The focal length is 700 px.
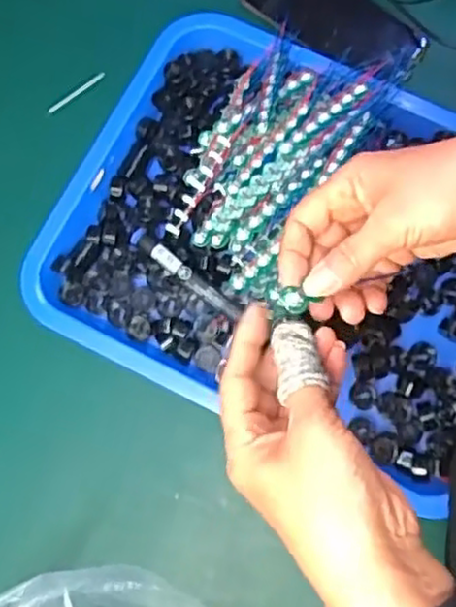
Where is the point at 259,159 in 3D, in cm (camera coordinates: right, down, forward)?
(2.4, -11.2, 53.5)

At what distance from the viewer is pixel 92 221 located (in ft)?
1.922

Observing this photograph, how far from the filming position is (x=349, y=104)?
0.536m

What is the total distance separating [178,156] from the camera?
0.581m

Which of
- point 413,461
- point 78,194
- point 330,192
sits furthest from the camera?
point 78,194

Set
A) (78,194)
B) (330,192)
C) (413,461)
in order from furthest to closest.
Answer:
(78,194), (413,461), (330,192)

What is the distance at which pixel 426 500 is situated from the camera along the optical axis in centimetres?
50.1

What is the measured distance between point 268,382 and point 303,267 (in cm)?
6.5

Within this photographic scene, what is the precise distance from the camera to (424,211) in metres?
0.339

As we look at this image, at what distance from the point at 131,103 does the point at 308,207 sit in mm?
270

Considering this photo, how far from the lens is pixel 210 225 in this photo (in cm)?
54.2

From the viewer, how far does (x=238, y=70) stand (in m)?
0.602

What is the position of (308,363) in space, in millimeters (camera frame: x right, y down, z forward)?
(40, 29, 351)

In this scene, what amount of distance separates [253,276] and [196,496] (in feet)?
0.575

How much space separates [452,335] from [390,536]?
10.94 inches

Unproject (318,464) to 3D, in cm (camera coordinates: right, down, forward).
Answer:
(4.0, 7.0, 31.3)

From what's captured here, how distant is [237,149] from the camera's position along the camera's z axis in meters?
0.548

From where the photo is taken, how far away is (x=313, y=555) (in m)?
0.300

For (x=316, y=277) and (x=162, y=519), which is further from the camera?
(x=162, y=519)

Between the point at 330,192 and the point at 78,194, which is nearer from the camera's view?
the point at 330,192

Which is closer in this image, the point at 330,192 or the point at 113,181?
the point at 330,192

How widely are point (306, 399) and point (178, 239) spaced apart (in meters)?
0.265

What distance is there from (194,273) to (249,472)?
23.8cm
